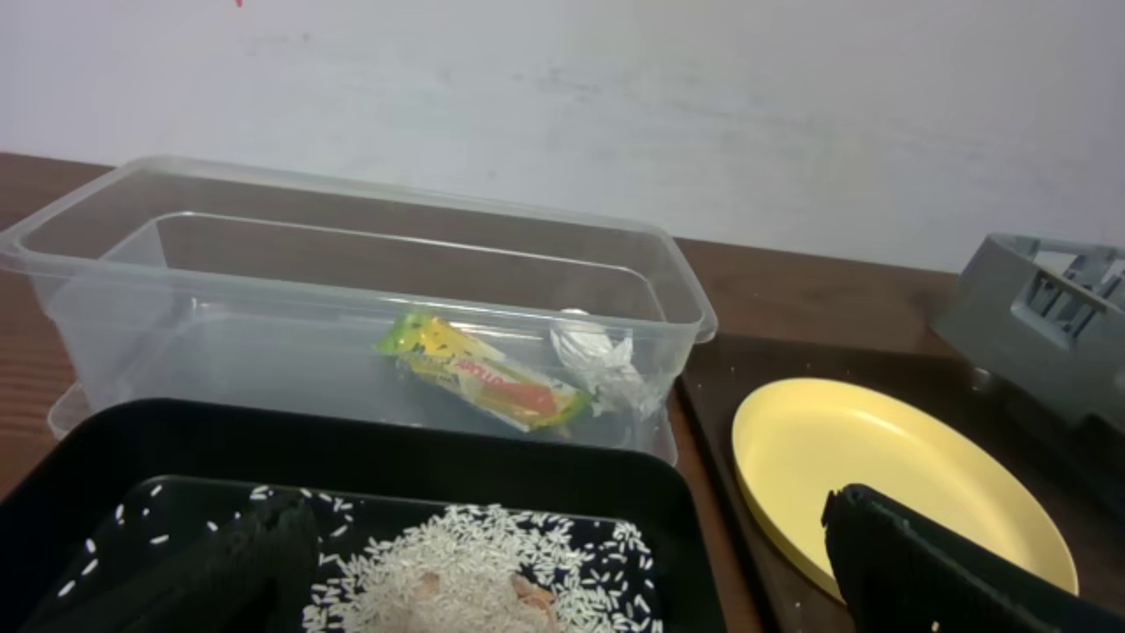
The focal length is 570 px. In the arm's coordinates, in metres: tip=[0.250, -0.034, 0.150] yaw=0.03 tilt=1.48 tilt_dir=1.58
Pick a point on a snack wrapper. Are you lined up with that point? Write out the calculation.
Snack wrapper: pixel (450, 359)
Where the gripper would land if lowered straight down: below the image
Gap right in the image ~ -0.036 m
Gap up in the image ~ 0.155 m
Image right, in the arm's axes = (cos(yaw), sin(yaw)) = (cos(0.03), sin(0.03)) = (1.000, 0.030)
Image up, in the arm's axes = (-sin(yaw), cos(yaw)) = (-0.030, 1.000)
Move = gap right * image right + gap up * image up = -0.036 * (1.000, 0.030) + 0.155 * (-0.030, 1.000) = (-0.041, 0.154) m
Target = tip + move = (0.250, -0.034) + (-0.041, 0.154) = (0.209, 0.120) m
Distance to move = sqrt((-0.041)**2 + 0.154**2) = 0.159 m
Lined up (within 0.02 m)? 0.159 >= 0.02, so no
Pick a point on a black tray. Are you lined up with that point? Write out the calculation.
Black tray: pixel (204, 449)
Where the gripper would land if lowered straight down: below the image
Gap right in the image ~ -0.141 m
Gap up in the image ~ 0.127 m
Image right, in the arm's axes = (cos(yaw), sin(yaw)) = (cos(0.03), sin(0.03)) = (1.000, 0.030)
Image up, in the arm's axes = (-sin(yaw), cos(yaw)) = (-0.030, 1.000)
Move = gap right * image right + gap up * image up = -0.141 * (1.000, 0.030) + 0.127 * (-0.030, 1.000) = (-0.145, 0.123) m
Target = tip + move = (0.250, -0.034) + (-0.145, 0.123) = (0.105, 0.089) m
Distance to move = sqrt((-0.145)**2 + 0.123**2) = 0.190 m
Lined up (within 0.02 m)? 0.190 >= 0.02, so no
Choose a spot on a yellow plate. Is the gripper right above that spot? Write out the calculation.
Yellow plate: pixel (827, 436)
Where the gripper would land if lowered straight down: below the image
Gap right in the image ~ 0.209 m
Gap up in the image ~ 0.217 m
Image right, in the arm's axes = (cos(yaw), sin(yaw)) = (cos(0.03), sin(0.03)) = (1.000, 0.030)
Image up, in the arm's axes = (-sin(yaw), cos(yaw)) = (-0.030, 1.000)
Move = gap right * image right + gap up * image up = 0.209 * (1.000, 0.030) + 0.217 * (-0.030, 1.000) = (0.202, 0.223) m
Target = tip + move = (0.250, -0.034) + (0.202, 0.223) = (0.452, 0.189) m
Distance to move = sqrt(0.202**2 + 0.223**2) = 0.301 m
Lined up (within 0.02 m)? 0.301 >= 0.02, so no
